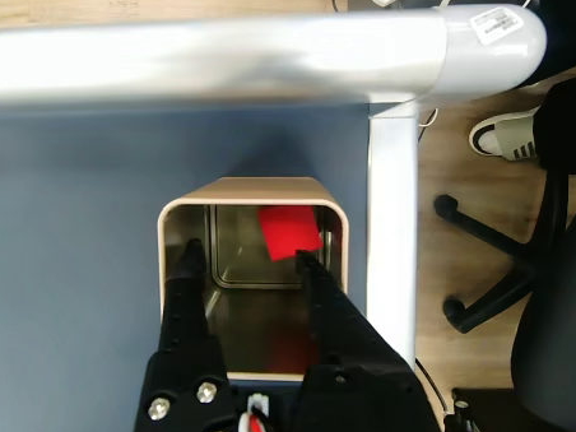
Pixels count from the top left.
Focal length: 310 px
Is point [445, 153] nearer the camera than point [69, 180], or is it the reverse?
Point [69, 180], it seems.
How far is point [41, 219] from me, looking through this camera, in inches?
About 9.0 inches.
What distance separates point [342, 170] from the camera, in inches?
Estimated at 8.9 inches.
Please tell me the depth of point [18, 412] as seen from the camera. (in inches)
Around 9.7 inches.
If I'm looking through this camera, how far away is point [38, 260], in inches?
It's roughly 9.2 inches from the lens.
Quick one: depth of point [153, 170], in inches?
It's 8.9 inches away.
